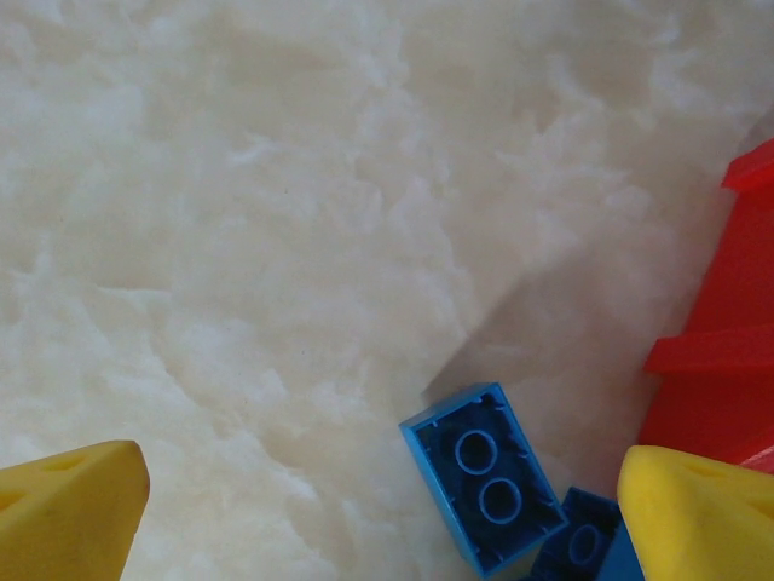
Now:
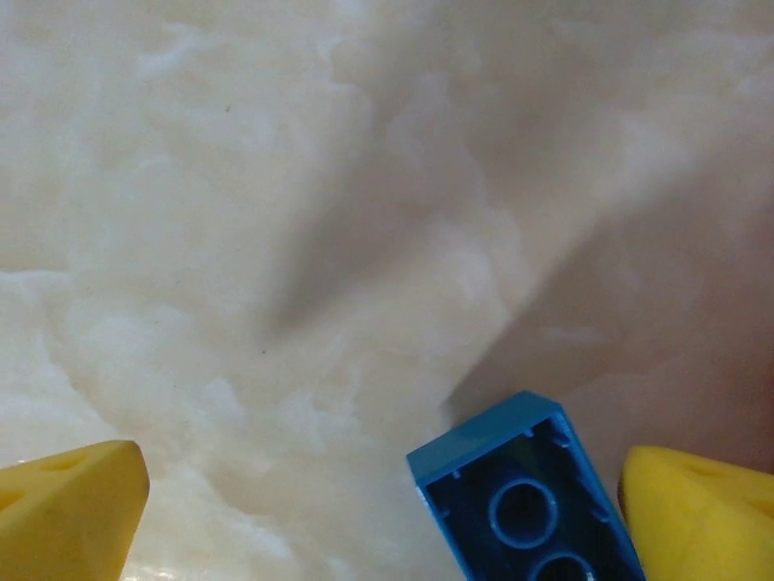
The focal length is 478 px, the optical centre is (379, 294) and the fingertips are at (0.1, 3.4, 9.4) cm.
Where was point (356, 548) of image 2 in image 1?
[361, 492]
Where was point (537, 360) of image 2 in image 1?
[484, 365]
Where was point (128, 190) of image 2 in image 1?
[216, 239]
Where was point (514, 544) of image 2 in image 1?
[470, 471]
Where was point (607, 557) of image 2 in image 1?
[527, 482]
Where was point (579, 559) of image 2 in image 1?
[510, 482]
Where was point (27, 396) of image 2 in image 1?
[133, 377]
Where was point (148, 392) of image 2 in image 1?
[220, 377]
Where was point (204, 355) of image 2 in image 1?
[261, 353]
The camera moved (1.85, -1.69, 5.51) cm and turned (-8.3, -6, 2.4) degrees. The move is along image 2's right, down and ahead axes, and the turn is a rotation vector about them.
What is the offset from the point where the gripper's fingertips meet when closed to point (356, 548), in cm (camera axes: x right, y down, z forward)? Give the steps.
In image 1: (361, 492)
Lens distortion: small
Corrected for the turn = (361, 492) rotated by (8.3, 6, -2.4) degrees = (417, 415)
Parallax in y = 415 - 548 = -133 px
Pixels from centre = 415 - 294 = 121 px
Depth = (focal length * move down - pixels from centre * move ahead) / parallax = (478 * (-1.69) - 121 * 5.51) / (-133) = (-807.82 - 666.71) / (-133) = -1474.53 / (-133) = 11.1 cm
Right of the camera = (x - centre x) * depth / focal length = (356 - 379) * 11.1 / 478 = -0.5 cm
Down from the camera = (y - centre y) * depth / focal length = (548 - 294) * 11.1 / 478 = 5.9 cm
From the fingertips = (right, down, depth) - fingertips = (-0.5, 5.9, 11.1) - (0.1, 3.4, 9.4) = (-0.6, 2.5, 1.7) cm
Between the fingers? no
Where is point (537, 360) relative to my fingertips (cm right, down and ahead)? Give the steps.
In image 1: (484, 365)
Lens distortion: small
Corrected for the turn = (484, 365) rotated by (8.3, 6, -2.4) degrees = (538, 291)
Parallax in y = 291 - 360 = -69 px
Pixels from centre = 291 - 294 = -3 px
Depth = (focal length * move down - pixels from centre * move ahead) / parallax = (478 * (-1.69) - (-3) * 5.51) / (-69) = (-807.82 - (-16.53)) / (-69) = -791.29 / (-69) = 11.5 cm
Right of the camera = (x - centre x) * depth / focal length = (537 - 379) * 11.5 / 478 = 3.8 cm
Down from the camera = (y - centre y) * depth / focal length = (360 - 294) * 11.5 / 478 = 1.6 cm
From the fingertips = (right, down, depth) - fingertips = (3.8, 1.6, 11.5) - (0.1, 3.4, 9.4) = (3.7, -1.8, 2.1) cm
Between the fingers? no
